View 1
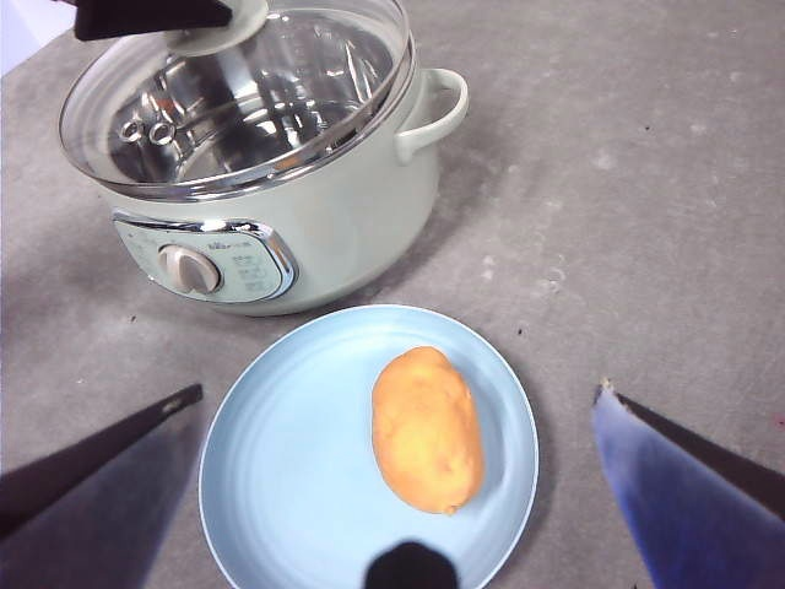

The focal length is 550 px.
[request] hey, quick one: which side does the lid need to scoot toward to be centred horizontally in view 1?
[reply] right
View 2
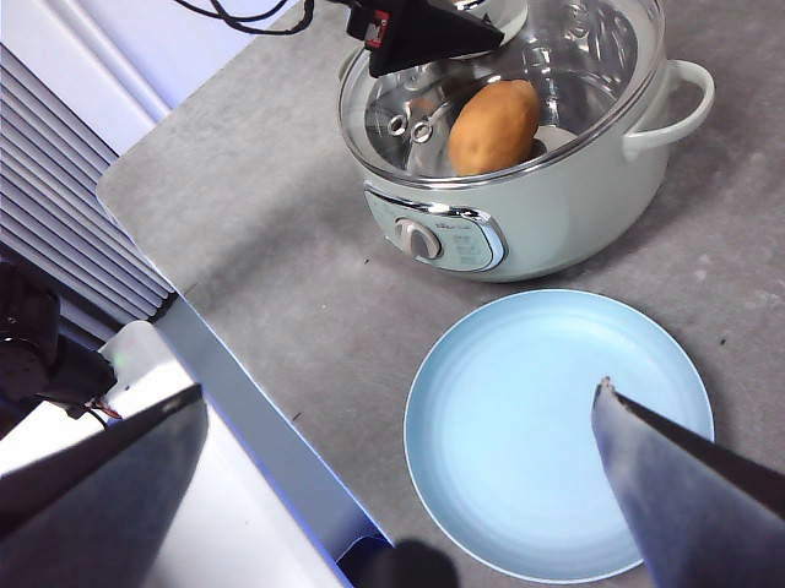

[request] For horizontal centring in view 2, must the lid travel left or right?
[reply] left
